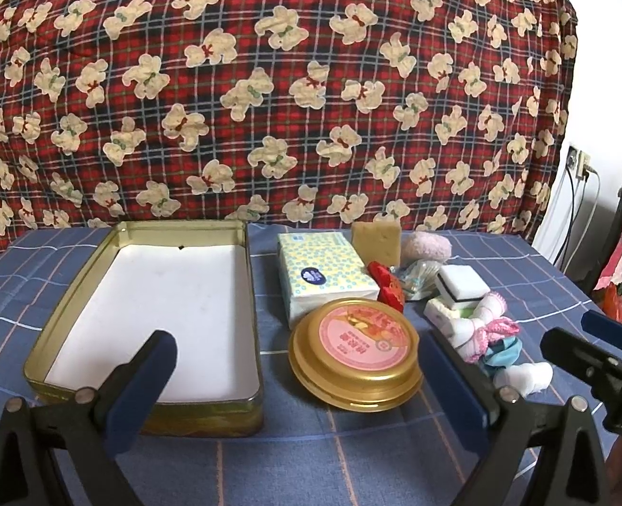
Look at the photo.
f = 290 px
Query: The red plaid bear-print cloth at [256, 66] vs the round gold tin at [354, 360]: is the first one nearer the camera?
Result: No
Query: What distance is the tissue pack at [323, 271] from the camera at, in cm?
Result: Approximately 30.9 cm
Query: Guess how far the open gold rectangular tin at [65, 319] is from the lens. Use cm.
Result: Approximately 21.1 cm
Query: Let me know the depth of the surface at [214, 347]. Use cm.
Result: Approximately 25.6 cm
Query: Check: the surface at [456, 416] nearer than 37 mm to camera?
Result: No
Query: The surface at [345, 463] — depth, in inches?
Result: Approximately 6.9 in
